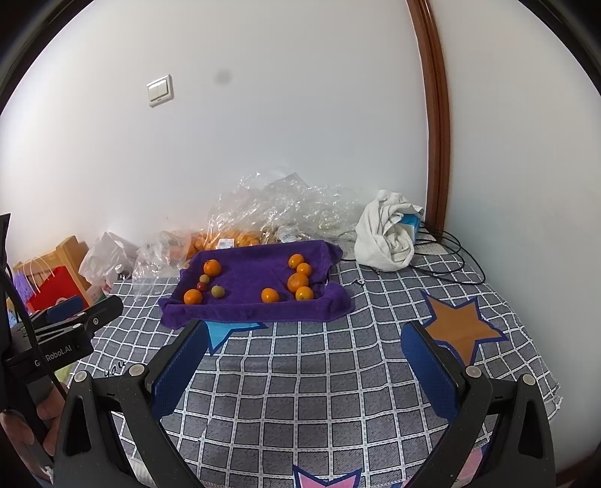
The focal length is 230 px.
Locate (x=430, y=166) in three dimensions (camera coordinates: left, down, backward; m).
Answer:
(-0.388, -0.279, -0.605)

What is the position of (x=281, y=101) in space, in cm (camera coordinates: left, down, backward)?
(6.5, -41.5, -51.9)

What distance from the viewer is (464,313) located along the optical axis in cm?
33.8

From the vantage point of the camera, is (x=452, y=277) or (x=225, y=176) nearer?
(x=452, y=277)

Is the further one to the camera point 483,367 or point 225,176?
point 225,176

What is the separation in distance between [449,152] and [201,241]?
78.2 centimetres

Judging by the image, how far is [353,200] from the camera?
1.975 feet

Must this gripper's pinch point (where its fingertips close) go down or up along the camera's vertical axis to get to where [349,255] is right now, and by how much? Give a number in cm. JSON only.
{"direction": "up", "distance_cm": 3.8}

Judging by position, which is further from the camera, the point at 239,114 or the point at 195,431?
the point at 239,114

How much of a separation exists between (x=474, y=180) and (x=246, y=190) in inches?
24.54

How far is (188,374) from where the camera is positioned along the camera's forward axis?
0.265 feet

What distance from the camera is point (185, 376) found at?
0.078 meters

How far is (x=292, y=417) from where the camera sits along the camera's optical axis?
24.3cm

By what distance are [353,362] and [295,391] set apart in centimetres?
9.5

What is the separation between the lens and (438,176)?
1.955 ft

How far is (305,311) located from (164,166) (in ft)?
1.985

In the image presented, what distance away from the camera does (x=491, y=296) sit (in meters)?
0.366

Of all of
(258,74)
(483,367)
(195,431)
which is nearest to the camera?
(195,431)

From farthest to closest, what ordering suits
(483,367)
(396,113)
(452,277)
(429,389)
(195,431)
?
1. (396,113)
2. (452,277)
3. (483,367)
4. (195,431)
5. (429,389)

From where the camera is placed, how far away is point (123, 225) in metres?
0.671

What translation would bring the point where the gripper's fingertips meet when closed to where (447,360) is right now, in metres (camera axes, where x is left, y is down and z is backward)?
(-0.055, 0.005, 0.057)

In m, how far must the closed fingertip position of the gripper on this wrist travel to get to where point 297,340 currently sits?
0.248

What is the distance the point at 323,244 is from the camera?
533 mm

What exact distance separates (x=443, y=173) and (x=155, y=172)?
35.12 inches

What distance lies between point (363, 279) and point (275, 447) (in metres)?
0.342

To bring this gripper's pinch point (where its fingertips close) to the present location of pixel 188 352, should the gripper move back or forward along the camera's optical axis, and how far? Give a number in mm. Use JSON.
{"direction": "back", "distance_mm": 44}

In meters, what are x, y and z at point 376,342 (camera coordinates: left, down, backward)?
(-0.109, 0.131, -0.323)
